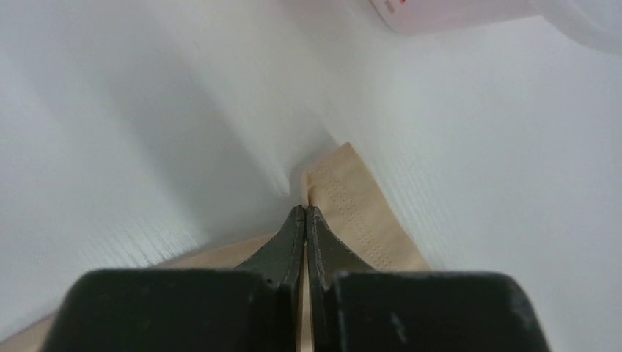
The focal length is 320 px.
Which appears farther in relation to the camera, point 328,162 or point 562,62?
point 562,62

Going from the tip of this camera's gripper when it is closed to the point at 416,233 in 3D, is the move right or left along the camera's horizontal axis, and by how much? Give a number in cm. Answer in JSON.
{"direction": "right", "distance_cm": 6.1}

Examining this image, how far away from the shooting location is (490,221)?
18.9 centimetres

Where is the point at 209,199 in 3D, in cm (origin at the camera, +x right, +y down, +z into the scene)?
(-4.8, 1.1, 15.0)

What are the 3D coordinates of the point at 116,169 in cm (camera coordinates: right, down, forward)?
(-8.6, -0.3, 14.1)

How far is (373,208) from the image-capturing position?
0.166 m

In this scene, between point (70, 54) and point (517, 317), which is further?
point (70, 54)

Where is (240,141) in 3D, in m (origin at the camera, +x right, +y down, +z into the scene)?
(-0.033, -0.017, 0.153)

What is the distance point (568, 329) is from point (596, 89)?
0.520ft

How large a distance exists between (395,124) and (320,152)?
0.149 ft

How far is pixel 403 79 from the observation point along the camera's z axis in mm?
172

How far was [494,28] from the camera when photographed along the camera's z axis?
0.605ft

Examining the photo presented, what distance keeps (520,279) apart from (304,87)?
176 mm

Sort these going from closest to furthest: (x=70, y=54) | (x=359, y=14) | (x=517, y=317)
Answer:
(x=517, y=317) < (x=70, y=54) < (x=359, y=14)

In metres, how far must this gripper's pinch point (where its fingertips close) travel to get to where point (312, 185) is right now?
0.015

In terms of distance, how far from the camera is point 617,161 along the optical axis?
211mm

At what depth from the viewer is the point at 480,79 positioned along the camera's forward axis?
0.184m

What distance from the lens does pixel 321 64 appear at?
16.1cm

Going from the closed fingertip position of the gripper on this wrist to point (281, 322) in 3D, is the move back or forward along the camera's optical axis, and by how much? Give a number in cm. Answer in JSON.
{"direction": "back", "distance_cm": 9.7}

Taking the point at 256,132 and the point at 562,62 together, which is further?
the point at 562,62

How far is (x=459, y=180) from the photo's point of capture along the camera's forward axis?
0.183 metres

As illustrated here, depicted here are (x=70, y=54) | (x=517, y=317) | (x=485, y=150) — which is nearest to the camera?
(x=517, y=317)

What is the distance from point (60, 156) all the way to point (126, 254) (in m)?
0.051

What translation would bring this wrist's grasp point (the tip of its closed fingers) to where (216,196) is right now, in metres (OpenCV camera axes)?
(-0.043, -0.008, 0.002)

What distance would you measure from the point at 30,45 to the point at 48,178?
0.184 feet

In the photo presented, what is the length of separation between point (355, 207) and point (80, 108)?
13.4 cm

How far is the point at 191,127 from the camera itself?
148 mm
